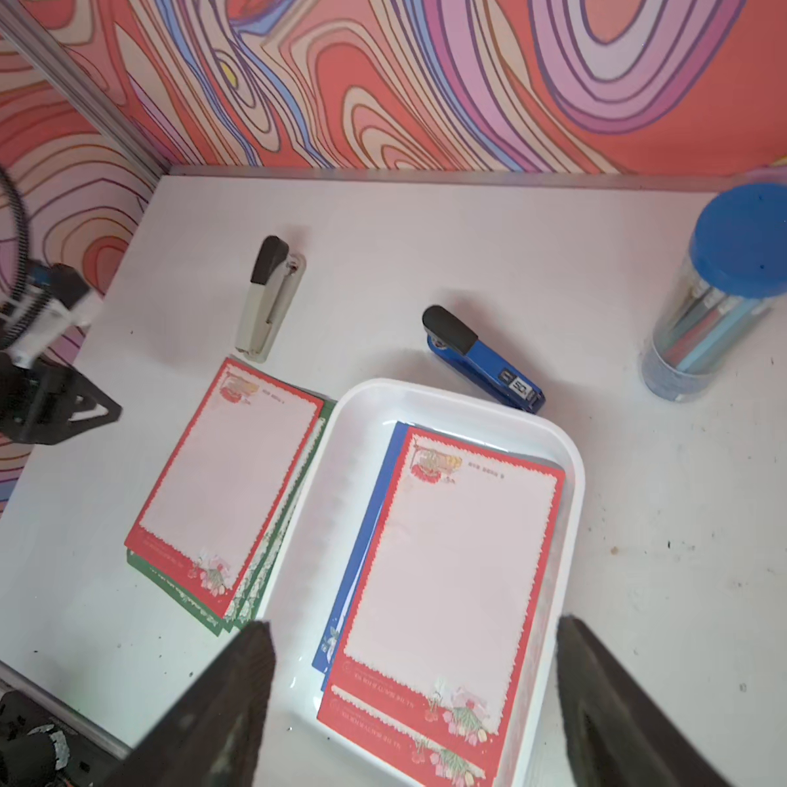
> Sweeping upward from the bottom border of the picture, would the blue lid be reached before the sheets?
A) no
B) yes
A
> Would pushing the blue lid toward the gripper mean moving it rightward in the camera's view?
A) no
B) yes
A
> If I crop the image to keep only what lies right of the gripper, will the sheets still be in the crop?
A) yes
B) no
A
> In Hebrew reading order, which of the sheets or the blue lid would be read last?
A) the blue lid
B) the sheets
B
